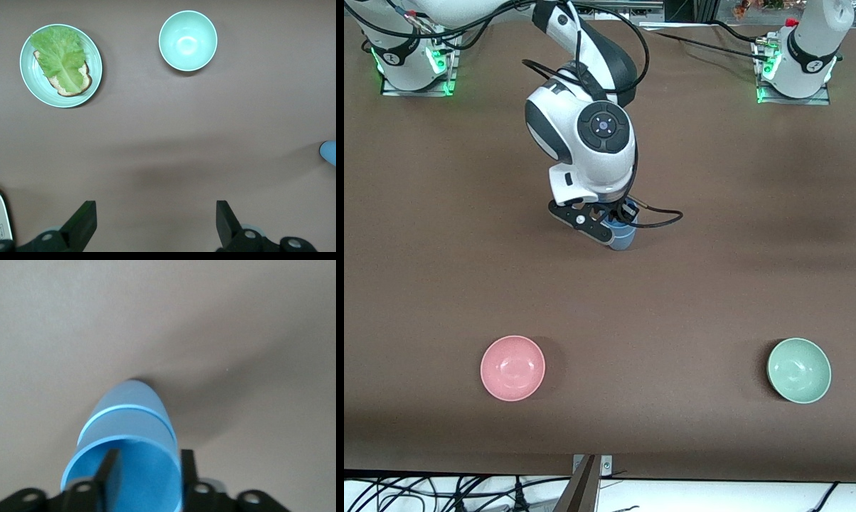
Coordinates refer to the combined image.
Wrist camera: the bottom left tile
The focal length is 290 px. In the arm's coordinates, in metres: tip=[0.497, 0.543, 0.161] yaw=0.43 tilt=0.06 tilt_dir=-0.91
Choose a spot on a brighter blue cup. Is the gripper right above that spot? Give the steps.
Brighter blue cup: pixel (128, 468)
Where the gripper would land: (157, 401)
Error right in the image: about -0.023 m
Error up in the image: about -0.038 m
Image right, in the arm's axes = (cos(yaw), sin(yaw)) = (cos(0.43), sin(0.43)) = (0.909, 0.417)
Image up, in the arm's axes = (-sin(yaw), cos(yaw)) = (-0.417, 0.909)
Move = error right * image right + error up * image up = -0.023 * (0.909, 0.417) + (-0.038) * (-0.417, 0.909) = (-0.005, -0.044) m
Goal = tip + move = (0.497, 0.543) + (-0.005, -0.044) = (0.492, 0.499) m
Length of the move = sqrt((-0.005)^2 + (-0.044)^2) = 0.044 m
Lined up (within 0.02 m)? 0.044 >= 0.02, so no
